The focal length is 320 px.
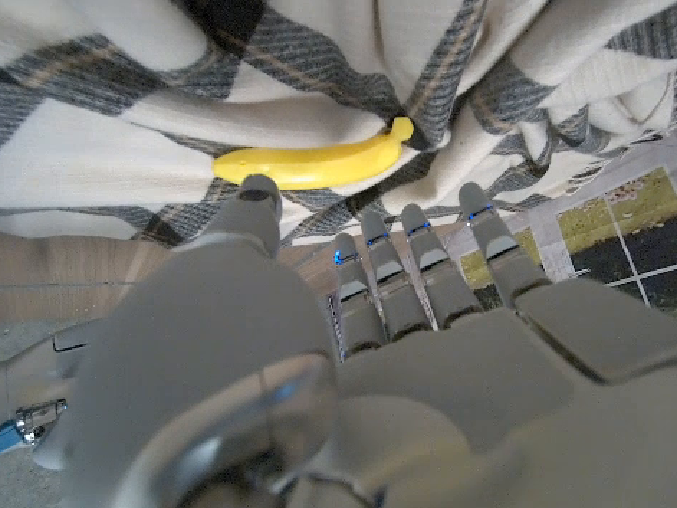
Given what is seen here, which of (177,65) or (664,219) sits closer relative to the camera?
(177,65)

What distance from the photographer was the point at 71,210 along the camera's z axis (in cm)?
34.0

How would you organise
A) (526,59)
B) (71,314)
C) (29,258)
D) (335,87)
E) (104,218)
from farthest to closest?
(71,314), (29,258), (104,218), (335,87), (526,59)

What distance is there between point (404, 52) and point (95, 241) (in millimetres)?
409

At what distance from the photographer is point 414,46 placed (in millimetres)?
180

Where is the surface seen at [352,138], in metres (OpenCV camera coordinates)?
(0.013, -0.083, 0.253)

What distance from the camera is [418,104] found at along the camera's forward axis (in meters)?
0.21

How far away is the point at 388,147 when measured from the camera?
0.847ft

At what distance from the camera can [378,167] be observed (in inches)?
11.07

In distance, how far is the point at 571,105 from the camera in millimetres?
217

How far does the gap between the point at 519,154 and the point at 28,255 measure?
59.5 centimetres

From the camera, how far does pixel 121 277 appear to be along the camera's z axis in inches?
21.20

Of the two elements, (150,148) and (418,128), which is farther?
(150,148)

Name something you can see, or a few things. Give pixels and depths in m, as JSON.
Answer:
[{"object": "banana", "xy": [315, 164], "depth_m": 0.292}]

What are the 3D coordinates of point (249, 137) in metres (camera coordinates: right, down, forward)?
(-0.059, -0.073, 0.230)

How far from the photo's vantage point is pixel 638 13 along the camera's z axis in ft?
0.43

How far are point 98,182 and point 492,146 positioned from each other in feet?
1.03

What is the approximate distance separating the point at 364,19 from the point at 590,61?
0.13 meters
